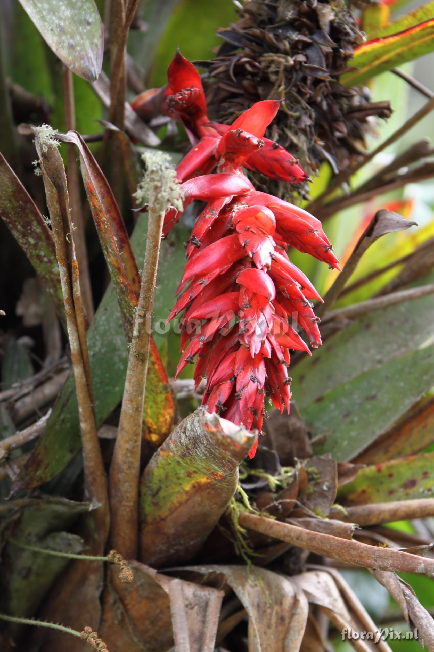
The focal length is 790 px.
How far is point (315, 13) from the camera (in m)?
0.494
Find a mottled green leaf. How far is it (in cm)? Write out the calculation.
Position in the image: (104, 364)
Endpoints: (33, 485), (180, 229)
Apparent span = √((180 - 33)² + (485 - 229)²) = 295 px
Physical span ≈ 18.7 cm
Distance from the camera = focal length × physical span / apparent span = 790 × 18.7 / 295 = 50.1 cm
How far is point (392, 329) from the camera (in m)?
0.616
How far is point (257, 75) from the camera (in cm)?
49.3
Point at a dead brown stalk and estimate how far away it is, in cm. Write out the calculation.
Position in the image: (75, 336)
Endpoints: (42, 127), (101, 551)
Apparent span = √((101 - 42)² + (551 - 127)²) = 428 px
Physical span ≈ 24.1 cm
Distance from the camera = focal length × physical span / apparent span = 790 × 24.1 / 428 = 44.5 cm
